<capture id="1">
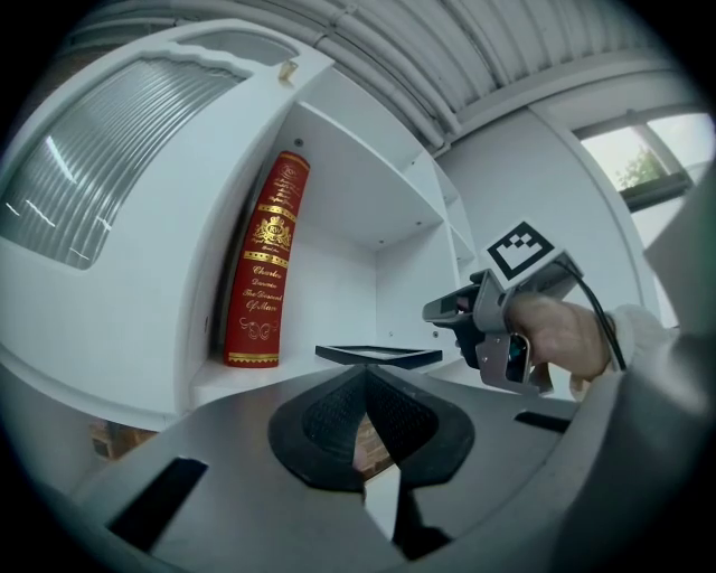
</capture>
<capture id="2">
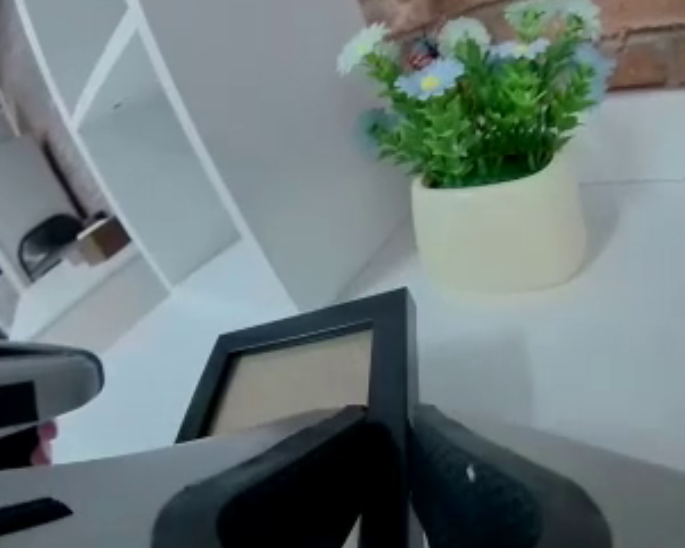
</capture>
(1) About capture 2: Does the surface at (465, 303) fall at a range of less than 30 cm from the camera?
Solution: yes
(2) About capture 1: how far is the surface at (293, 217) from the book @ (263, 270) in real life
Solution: roughly 7.7 cm
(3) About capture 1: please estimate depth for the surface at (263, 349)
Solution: roughly 13.8 cm
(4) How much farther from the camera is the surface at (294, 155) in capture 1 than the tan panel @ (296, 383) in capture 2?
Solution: 5.2 cm
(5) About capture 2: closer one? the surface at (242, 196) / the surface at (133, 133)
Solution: the surface at (242, 196)
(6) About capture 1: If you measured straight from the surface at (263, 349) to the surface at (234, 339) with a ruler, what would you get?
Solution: roughly 2.8 cm
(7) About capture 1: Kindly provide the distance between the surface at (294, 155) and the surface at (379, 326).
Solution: roughly 44.1 cm
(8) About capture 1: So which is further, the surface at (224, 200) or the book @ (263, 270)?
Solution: the book @ (263, 270)
